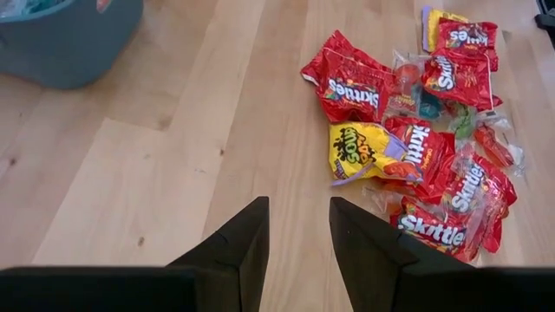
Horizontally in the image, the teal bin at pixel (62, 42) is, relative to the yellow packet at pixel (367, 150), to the left.
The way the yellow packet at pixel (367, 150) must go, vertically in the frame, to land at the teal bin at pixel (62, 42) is up.
